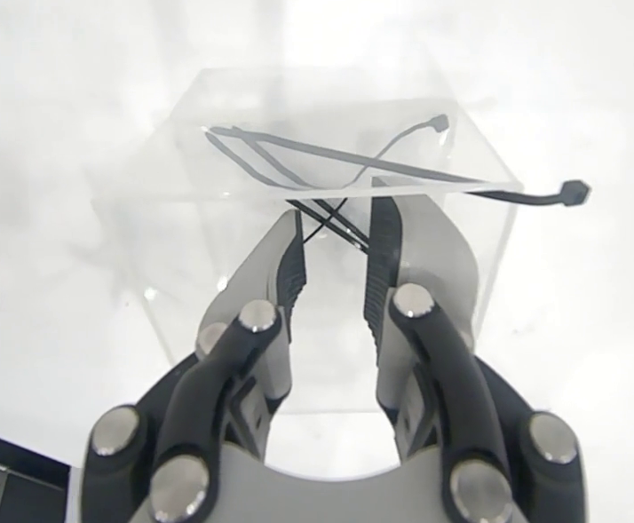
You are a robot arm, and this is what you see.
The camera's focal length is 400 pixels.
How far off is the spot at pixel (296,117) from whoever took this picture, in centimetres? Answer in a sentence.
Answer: The depth of the spot at pixel (296,117) is 11.5 cm.
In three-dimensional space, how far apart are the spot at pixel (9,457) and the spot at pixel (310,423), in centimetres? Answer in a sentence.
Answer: The actual distance between the spot at pixel (9,457) and the spot at pixel (310,423) is close to 55.7 cm.
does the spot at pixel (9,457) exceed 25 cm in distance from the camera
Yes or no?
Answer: yes
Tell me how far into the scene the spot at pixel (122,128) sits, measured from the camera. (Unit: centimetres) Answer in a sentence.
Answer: The z-distance from the camera to the spot at pixel (122,128) is 11.9 cm.
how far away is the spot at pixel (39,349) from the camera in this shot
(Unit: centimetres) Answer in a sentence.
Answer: The spot at pixel (39,349) lies at roughly 19.7 cm from the camera.
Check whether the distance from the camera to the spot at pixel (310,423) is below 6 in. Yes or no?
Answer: no
